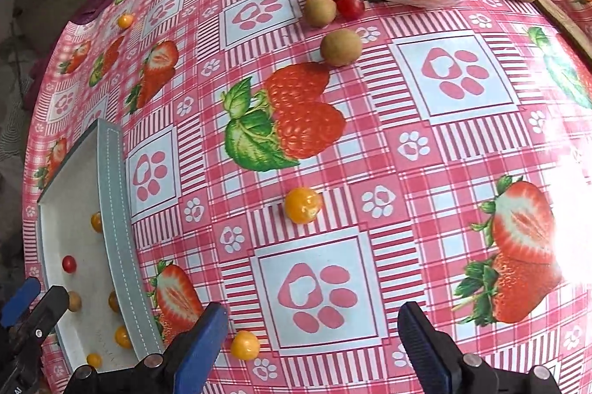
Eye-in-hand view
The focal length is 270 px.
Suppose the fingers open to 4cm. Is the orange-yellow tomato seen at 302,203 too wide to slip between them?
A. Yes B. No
B
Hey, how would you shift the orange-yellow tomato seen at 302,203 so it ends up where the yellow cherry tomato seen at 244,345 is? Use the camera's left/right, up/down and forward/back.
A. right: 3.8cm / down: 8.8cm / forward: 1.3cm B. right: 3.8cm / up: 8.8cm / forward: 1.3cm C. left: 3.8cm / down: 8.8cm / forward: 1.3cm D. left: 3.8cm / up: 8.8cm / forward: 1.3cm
C
